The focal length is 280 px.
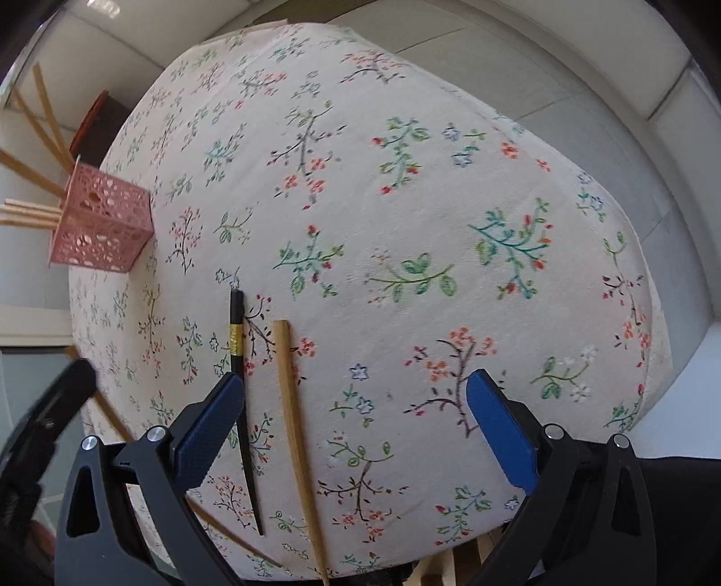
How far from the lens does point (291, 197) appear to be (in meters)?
0.161

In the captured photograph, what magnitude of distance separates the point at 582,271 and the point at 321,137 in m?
0.173

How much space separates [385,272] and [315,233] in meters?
0.047

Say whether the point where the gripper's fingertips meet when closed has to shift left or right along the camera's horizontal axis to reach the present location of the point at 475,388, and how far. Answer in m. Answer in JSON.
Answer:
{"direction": "right", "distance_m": 0.049}

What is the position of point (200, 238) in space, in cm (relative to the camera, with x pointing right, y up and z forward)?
(-11.7, 4.5, 18.4)

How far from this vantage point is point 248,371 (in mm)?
163

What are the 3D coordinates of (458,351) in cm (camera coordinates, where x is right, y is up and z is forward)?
(5.0, -2.6, 12.7)

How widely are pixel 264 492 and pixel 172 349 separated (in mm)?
134

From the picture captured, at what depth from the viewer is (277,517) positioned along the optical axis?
153 millimetres

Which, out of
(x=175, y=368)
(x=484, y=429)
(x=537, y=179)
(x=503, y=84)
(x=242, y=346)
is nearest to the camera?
(x=484, y=429)

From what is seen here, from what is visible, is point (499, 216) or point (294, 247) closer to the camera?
point (499, 216)

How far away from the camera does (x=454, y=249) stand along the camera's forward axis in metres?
0.130

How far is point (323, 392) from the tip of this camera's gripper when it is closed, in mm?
31

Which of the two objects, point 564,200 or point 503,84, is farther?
point 503,84

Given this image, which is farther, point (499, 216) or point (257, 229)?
point (257, 229)

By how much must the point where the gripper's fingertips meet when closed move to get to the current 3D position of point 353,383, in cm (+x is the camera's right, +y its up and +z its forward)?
(-0.2, -0.9, 1.3)

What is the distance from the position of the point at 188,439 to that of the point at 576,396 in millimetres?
171

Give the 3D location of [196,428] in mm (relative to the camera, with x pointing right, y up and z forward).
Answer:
(-51, -42, 71)

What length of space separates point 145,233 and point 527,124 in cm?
57.5

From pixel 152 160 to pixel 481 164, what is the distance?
33.4 centimetres

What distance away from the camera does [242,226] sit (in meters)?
0.172

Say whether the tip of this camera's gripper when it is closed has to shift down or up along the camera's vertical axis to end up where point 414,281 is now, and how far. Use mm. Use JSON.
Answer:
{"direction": "up", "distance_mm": 44}

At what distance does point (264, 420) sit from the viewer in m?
0.159

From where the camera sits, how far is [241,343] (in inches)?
6.43

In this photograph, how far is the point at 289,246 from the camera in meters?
0.159

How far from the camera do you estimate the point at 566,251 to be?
111 millimetres

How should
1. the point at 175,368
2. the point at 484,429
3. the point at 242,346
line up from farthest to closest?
1. the point at 175,368
2. the point at 242,346
3. the point at 484,429
